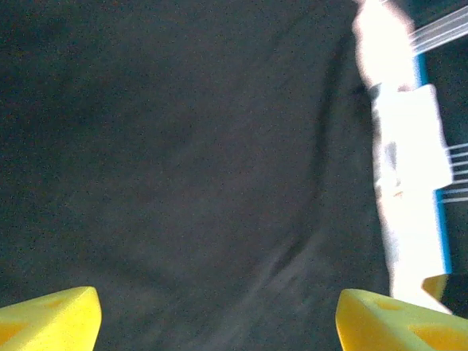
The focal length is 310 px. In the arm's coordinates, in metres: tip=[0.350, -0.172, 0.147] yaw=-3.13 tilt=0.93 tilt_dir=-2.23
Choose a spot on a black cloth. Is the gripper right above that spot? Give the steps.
Black cloth: at (166, 154)
Going straight down, the gripper lands at: (83, 277)
Error right in the picture ≈ 0.055 m
Error up in the picture ≈ 0.092 m
Picture right, in the arm's axes = (cos(yaw), sin(yaw)) = (cos(-3.13), sin(-3.13)) = (-1.000, -0.012)
Picture up, in the arm's axes = (-sin(yaw), cos(yaw)) = (0.012, -1.000)
Move = error right * picture right + error up * picture up = 0.055 * (-1.000, -0.012) + 0.092 * (0.012, -1.000) = (-0.054, -0.093) m
New position = tip + move = (0.350, -0.172) + (-0.054, -0.093) = (0.296, -0.265) m
Distance to move = sqrt((-0.054)^2 + (-0.093)^2) = 0.108 m
Lined up (within 0.02 m)? 0.108 >= 0.02, so no
